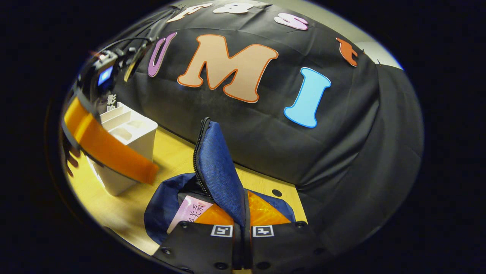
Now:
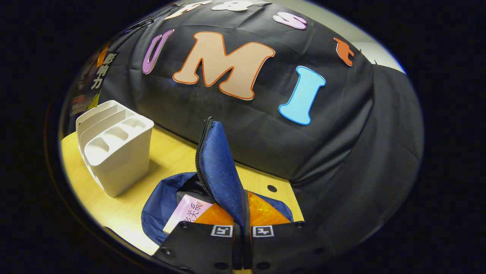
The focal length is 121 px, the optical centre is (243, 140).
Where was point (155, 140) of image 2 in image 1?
[160, 142]
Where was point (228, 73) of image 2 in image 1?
[231, 75]
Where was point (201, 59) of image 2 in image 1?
[205, 62]
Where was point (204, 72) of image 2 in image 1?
[208, 75]
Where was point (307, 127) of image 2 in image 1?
[313, 130]
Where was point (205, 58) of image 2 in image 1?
[209, 61]
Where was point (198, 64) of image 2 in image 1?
[202, 67]
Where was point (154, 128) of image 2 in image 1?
[158, 129]
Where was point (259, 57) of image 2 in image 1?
[262, 59]
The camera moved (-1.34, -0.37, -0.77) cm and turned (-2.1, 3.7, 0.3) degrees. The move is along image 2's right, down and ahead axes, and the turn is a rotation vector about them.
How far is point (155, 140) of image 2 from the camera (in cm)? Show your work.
Match in image 1: (160, 142)
Lens distortion: too large to triangulate
Depth ~ 49.8 cm
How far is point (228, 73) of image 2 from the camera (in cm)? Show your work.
Match in image 1: (231, 75)
Lens distortion: too large to triangulate
Depth ~ 44.1 cm
